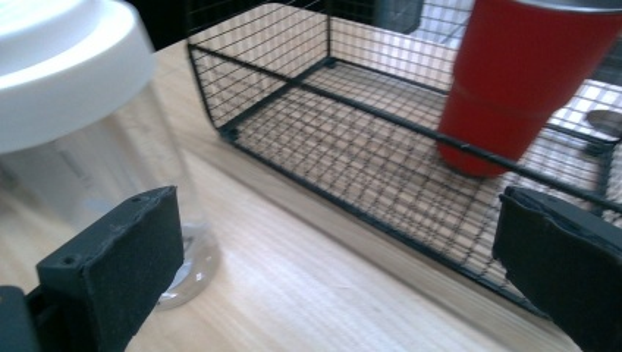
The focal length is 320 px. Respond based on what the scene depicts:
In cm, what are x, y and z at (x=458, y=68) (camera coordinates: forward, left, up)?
(22.7, -10.7, 7.8)

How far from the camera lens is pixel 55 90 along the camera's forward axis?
97mm

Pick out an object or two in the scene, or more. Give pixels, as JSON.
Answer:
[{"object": "clear jar", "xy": [94, 138]}]

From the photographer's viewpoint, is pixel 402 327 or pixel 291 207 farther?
pixel 291 207

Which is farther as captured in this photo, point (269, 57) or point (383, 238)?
point (269, 57)

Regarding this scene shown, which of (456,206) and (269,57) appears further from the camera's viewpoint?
(269,57)

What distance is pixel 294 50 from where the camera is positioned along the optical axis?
46.2 centimetres

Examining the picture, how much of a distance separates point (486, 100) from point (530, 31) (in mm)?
49

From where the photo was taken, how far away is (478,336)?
0.19 meters

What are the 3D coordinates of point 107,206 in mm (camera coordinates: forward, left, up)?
(138, 88, -13)

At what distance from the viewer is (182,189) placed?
6.86 inches

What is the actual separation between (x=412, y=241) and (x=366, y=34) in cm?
37.2

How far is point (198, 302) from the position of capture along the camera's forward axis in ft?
0.69

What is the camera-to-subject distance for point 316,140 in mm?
318

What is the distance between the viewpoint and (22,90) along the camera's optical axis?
9.3 centimetres

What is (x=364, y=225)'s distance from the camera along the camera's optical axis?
0.807ft

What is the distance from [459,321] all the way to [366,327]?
58 millimetres

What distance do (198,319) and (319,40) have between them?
0.42m
